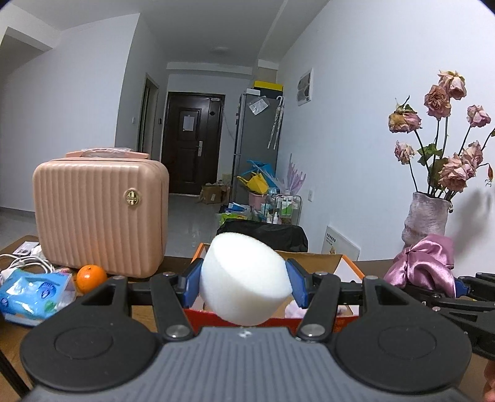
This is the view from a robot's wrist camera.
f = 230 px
Interpolating halfway from the white wedge-shaped sponge toward the orange at column 90, row 277, is the new point to the right or left of where you started?
=> left
To switch this shot from landscape to portrait, suppose you rotate it a quarter turn to the right, clockwise. Would the white wedge-shaped sponge then sit above or below the orange at column 90, row 277?
=> below
Comparing closeness to the camera, which of these claims is accurate: the orange at column 90, row 277 is nearer or the white wedge-shaped sponge is nearer?
=> the white wedge-shaped sponge is nearer
